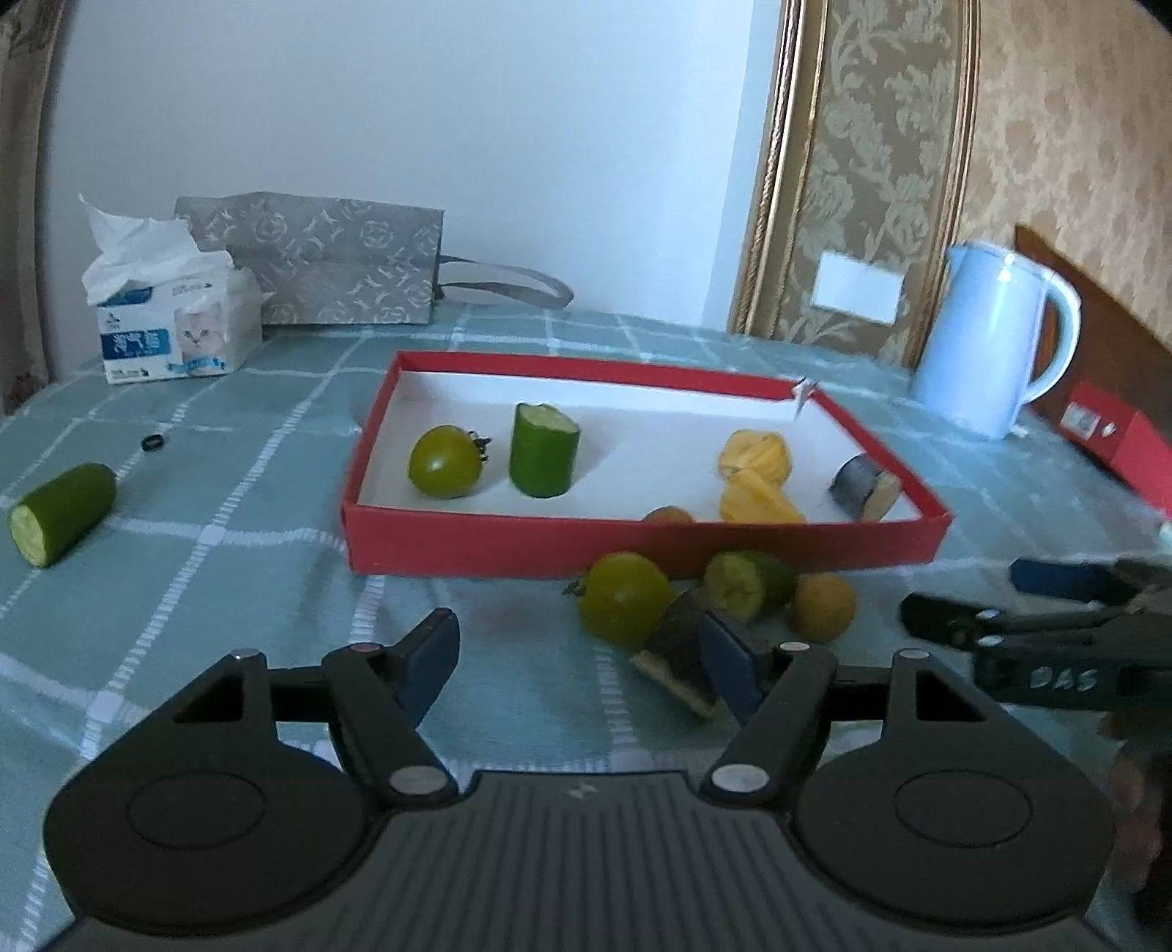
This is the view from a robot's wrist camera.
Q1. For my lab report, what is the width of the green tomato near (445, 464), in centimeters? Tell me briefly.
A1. Looks like 3.4 cm.

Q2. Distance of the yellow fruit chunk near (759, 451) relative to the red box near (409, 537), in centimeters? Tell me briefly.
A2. Roughly 20.8 cm in a straight line.

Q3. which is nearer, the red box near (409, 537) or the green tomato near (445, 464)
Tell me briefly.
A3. The red box is closer to the camera.

